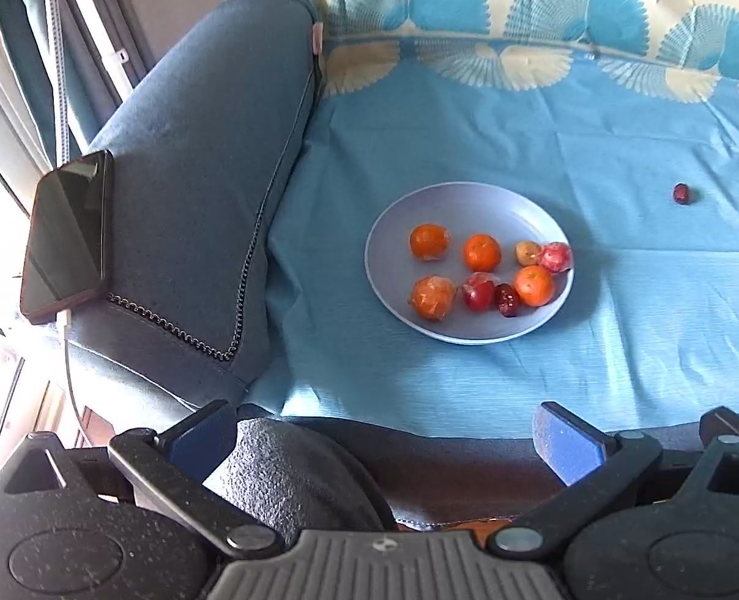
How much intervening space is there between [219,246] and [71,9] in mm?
693

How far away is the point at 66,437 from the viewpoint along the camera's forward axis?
2.768 ft

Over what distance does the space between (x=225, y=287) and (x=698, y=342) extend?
1.427 ft

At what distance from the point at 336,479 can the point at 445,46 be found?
678 mm

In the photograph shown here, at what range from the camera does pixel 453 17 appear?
63.1 centimetres

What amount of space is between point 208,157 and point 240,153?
0.169 ft

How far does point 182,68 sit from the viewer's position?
0.44m

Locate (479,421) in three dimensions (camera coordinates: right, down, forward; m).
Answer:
(0.087, 0.097, 0.347)

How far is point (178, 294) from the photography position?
0.31 metres

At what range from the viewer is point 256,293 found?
408 millimetres

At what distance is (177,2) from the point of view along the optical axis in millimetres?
803

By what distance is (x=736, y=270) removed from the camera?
1.269 feet

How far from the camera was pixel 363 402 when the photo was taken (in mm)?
354

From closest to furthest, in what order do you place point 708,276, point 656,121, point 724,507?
point 724,507, point 708,276, point 656,121

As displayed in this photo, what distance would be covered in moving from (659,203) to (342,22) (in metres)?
0.56

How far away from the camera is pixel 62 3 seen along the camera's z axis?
0.55 meters

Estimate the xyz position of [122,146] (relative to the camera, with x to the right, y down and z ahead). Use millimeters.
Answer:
(-223, -136, 349)

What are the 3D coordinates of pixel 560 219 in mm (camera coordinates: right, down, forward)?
(207, -87, 461)

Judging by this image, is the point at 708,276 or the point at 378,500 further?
the point at 708,276

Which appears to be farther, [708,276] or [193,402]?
[708,276]

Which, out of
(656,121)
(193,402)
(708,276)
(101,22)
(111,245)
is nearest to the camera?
(111,245)

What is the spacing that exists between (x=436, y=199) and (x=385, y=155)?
4.68 inches
